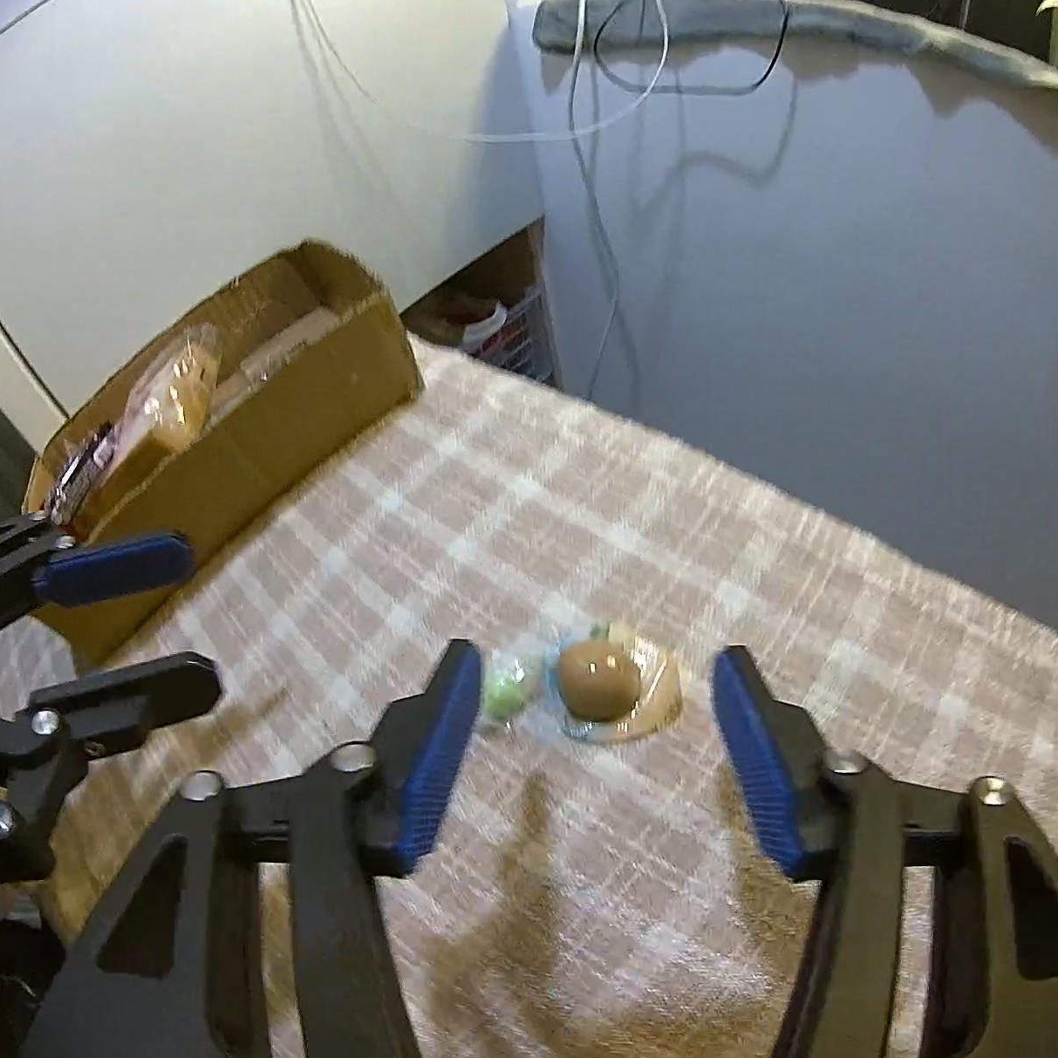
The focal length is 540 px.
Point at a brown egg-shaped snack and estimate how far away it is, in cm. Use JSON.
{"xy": [599, 682], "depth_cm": 16.6}
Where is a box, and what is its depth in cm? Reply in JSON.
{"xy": [358, 371], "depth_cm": 23.7}
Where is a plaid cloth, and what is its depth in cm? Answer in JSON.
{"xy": [595, 934], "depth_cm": 13.0}
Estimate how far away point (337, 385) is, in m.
0.233
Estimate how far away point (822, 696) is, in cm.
16.6
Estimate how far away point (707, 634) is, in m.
0.185
